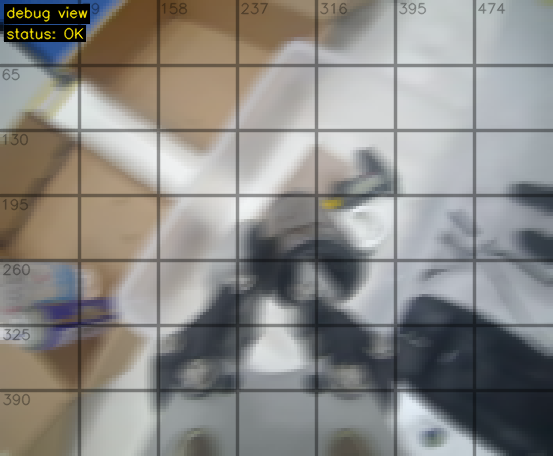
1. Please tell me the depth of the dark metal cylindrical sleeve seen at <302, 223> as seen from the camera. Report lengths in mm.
120mm.
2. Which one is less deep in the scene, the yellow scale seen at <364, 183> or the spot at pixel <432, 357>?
The yellow scale seen at <364, 183>.
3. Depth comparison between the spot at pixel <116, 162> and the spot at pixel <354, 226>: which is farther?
The spot at pixel <116, 162>.
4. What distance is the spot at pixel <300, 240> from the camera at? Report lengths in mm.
110mm.
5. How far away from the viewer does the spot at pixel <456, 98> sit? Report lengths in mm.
267mm.
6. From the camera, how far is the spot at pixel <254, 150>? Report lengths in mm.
228mm.
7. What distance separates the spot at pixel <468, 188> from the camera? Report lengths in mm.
928mm.
